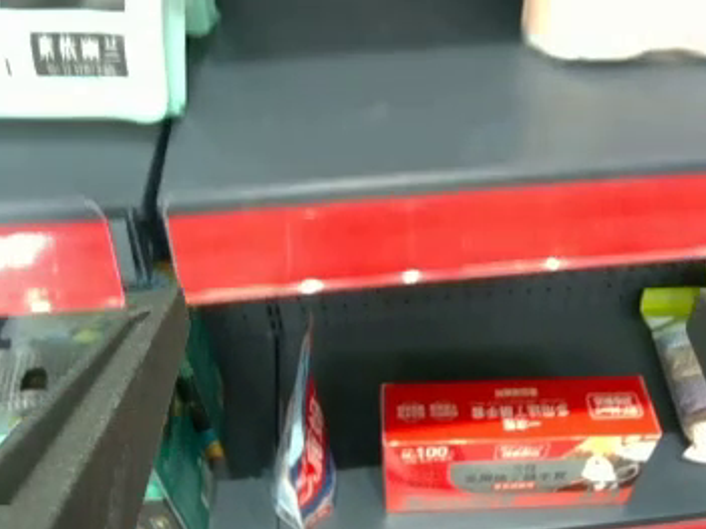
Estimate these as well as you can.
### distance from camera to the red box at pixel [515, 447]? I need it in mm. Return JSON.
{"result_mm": 567}

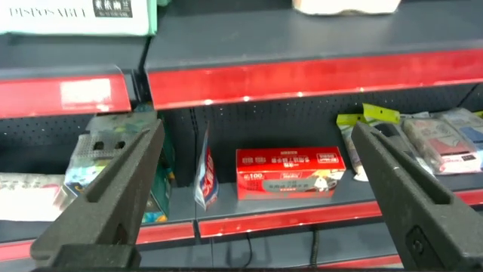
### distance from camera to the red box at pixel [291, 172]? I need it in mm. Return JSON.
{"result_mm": 540}

